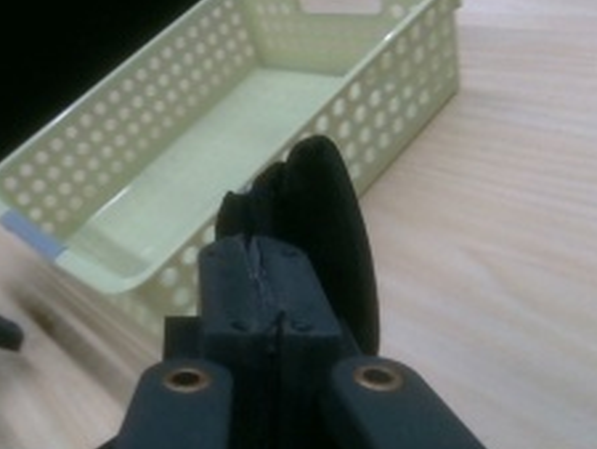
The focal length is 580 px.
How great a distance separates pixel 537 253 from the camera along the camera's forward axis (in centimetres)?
31.1

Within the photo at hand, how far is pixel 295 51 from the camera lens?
1.666 feet

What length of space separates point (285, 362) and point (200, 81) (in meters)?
0.45

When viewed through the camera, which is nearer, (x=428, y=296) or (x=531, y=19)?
(x=428, y=296)

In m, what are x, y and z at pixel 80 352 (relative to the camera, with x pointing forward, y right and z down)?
(0.350, -0.139, 0.082)

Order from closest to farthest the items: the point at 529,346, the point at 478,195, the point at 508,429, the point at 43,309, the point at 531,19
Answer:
the point at 508,429 < the point at 529,346 < the point at 478,195 < the point at 43,309 < the point at 531,19

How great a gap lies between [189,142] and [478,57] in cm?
22.8

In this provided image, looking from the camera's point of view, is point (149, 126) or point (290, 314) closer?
point (290, 314)

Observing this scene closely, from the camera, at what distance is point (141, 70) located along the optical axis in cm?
45.2

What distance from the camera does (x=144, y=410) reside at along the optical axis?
62 millimetres

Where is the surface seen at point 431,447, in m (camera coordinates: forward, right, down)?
(0.061, 0.013, 0.023)

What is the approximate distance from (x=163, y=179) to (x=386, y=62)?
0.20m

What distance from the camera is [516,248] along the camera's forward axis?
316 millimetres

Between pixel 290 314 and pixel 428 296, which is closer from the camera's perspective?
pixel 290 314

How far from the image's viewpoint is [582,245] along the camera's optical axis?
12.11 inches

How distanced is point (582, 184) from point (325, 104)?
14.2 centimetres

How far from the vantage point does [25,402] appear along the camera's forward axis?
1.092 ft

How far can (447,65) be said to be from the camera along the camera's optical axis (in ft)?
1.31

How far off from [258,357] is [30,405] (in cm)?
31.4

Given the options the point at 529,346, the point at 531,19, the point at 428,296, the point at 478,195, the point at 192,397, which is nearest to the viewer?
the point at 192,397

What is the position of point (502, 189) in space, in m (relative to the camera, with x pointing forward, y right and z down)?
(0.347, 0.111, -0.019)

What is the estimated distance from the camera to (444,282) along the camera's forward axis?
12.31 inches

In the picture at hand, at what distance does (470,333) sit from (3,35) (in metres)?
1.03
